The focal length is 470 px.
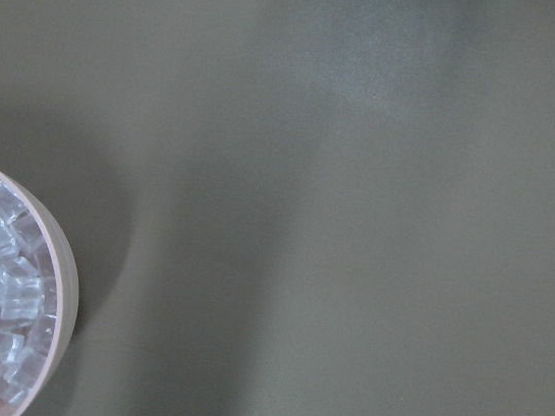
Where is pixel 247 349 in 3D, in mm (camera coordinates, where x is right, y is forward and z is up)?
(-23, 373, -112)

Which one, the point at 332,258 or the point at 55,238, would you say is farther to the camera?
the point at 332,258

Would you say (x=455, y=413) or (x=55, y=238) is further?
(x=455, y=413)

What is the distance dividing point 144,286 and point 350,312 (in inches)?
6.56

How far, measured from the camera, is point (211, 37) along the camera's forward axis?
389mm

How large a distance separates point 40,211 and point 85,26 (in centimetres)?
17.7

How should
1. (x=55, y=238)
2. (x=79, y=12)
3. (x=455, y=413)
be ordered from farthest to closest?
(x=79, y=12) → (x=455, y=413) → (x=55, y=238)

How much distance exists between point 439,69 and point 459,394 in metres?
0.258

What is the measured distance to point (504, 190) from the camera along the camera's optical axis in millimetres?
376

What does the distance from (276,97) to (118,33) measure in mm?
142

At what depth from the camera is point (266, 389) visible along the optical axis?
371mm

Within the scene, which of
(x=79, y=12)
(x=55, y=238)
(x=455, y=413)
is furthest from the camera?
(x=79, y=12)

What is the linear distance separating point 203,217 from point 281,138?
0.295 ft

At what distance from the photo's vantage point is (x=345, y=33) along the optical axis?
0.387m

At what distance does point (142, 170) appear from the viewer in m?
0.383

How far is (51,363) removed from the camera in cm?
28.5

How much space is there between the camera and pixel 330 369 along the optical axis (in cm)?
37.1

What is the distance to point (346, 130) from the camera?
0.382 meters

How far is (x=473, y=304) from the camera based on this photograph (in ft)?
1.217

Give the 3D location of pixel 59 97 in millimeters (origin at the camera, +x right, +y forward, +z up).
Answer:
(-180, 388, 92)

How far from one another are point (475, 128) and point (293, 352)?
0.230 meters

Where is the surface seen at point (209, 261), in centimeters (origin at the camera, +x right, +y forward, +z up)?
(-5.5, 37.8, -4.3)
